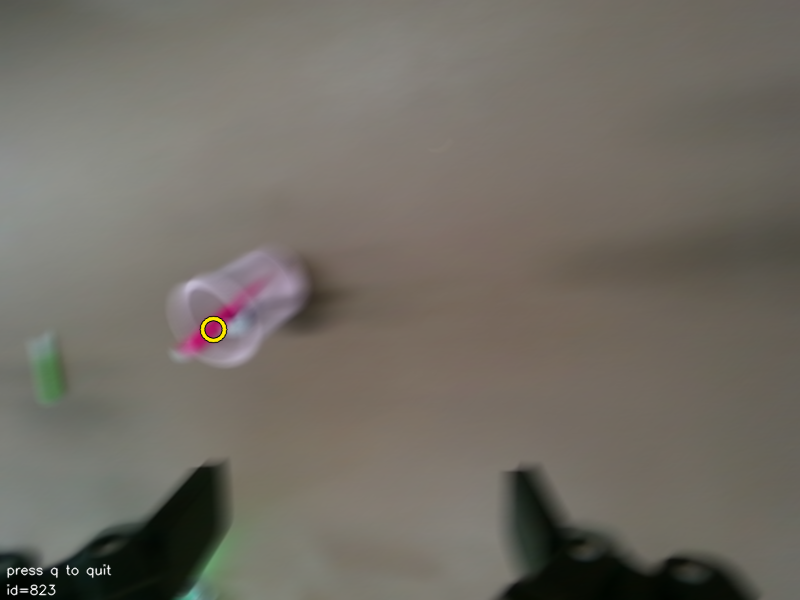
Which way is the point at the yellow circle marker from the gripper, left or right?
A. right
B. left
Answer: B.
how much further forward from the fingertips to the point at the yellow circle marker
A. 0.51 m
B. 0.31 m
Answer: B.
